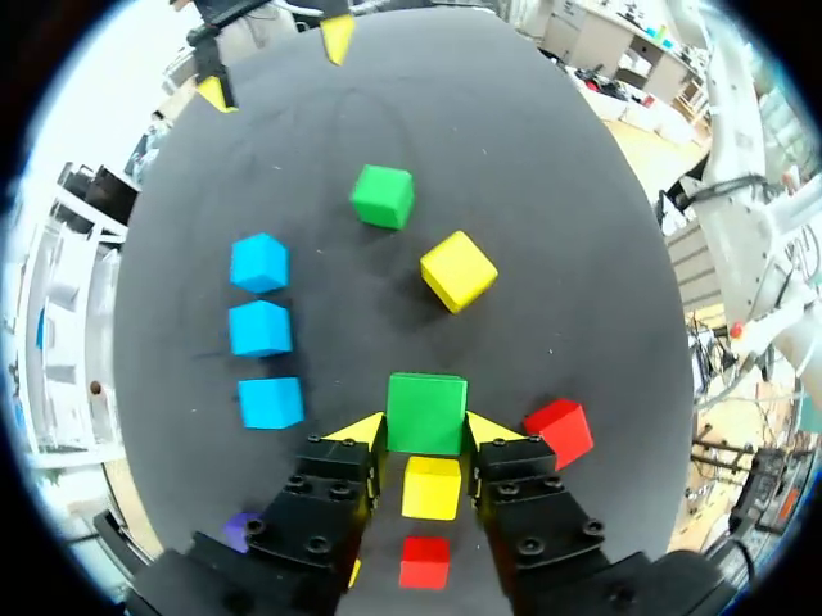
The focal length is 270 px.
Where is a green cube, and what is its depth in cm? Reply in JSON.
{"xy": [427, 408], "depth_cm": 10.2}
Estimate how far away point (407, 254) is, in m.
0.178
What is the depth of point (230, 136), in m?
0.217
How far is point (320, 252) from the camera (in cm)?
18.1
